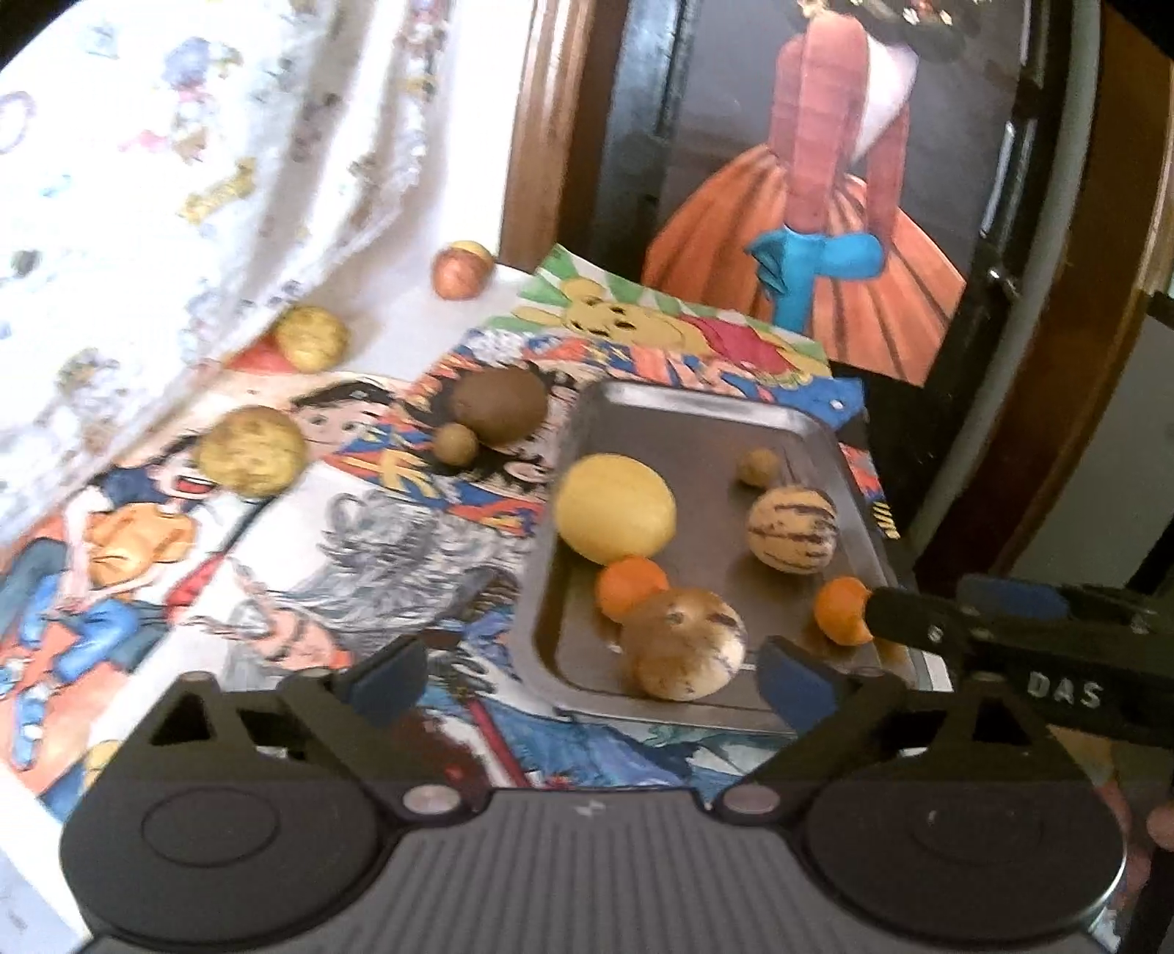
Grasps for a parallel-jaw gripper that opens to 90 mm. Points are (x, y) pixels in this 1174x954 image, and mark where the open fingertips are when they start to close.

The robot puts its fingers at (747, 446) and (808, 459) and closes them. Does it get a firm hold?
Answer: No

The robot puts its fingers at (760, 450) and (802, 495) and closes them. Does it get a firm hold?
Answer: No

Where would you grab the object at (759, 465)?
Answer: [[734, 452], [779, 499]]

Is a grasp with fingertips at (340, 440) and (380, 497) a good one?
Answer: No

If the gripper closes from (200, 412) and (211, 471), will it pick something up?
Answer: No

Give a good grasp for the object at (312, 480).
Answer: [[192, 483], [318, 448]]

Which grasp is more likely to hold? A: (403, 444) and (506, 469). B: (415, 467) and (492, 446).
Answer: A

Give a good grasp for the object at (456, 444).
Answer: [[406, 456], [503, 455]]

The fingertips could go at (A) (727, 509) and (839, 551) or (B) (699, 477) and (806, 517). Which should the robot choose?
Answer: A

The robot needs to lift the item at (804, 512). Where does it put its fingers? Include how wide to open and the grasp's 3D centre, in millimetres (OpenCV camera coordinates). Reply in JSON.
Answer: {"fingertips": [[724, 524], [843, 561]], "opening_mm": 73, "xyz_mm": [107, 19, 286]}

